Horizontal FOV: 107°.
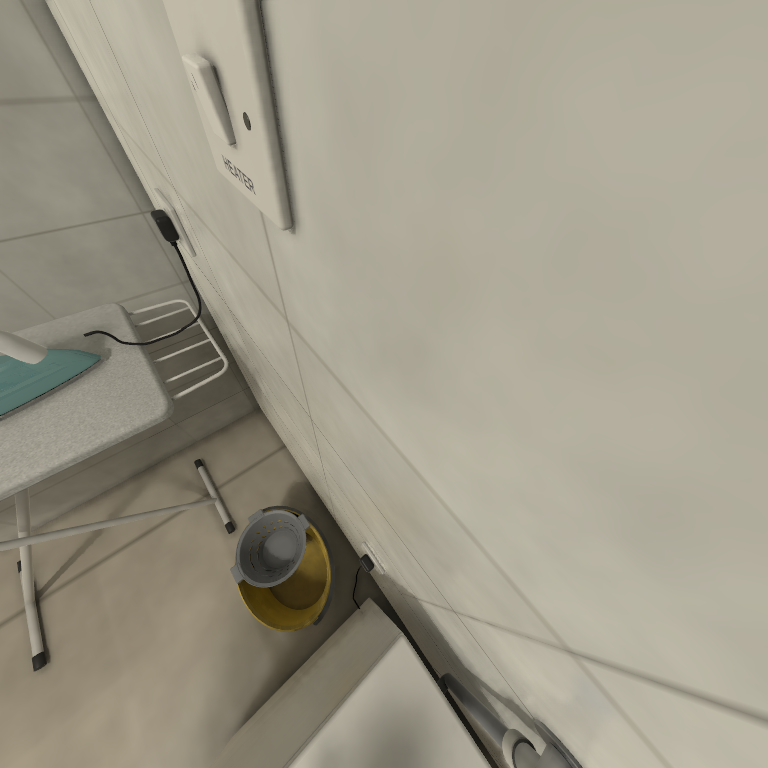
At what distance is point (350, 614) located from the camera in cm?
107.8

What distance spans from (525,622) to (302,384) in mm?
299

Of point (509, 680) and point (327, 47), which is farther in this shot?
point (509, 680)

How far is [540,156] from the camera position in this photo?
57 millimetres

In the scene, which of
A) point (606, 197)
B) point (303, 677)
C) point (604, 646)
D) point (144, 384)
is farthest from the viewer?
point (303, 677)

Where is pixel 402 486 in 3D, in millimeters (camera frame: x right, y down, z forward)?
(16, 86, 237)

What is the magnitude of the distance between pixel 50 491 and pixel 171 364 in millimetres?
673

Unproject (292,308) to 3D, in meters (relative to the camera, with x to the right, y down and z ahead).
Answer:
(-0.076, -0.062, 0.233)

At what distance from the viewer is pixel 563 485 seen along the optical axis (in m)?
0.096

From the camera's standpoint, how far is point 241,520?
1.216 m

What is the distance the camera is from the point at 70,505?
1154 millimetres

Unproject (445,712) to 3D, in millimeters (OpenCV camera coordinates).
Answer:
(82, 436, 374)

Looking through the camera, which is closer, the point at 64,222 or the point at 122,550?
the point at 64,222

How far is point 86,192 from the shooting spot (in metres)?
0.607

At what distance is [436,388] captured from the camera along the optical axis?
12.6 centimetres

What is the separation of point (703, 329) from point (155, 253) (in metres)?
1.036

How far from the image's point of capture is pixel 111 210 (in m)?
0.650

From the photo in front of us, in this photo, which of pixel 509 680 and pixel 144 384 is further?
pixel 144 384

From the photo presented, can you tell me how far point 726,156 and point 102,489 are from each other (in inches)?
70.03

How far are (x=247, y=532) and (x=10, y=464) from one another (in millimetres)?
635

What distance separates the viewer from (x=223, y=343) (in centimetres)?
109.4

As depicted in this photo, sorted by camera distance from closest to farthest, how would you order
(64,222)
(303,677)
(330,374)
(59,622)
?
(330,374)
(64,222)
(303,677)
(59,622)

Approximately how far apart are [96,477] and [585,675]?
1.629 m
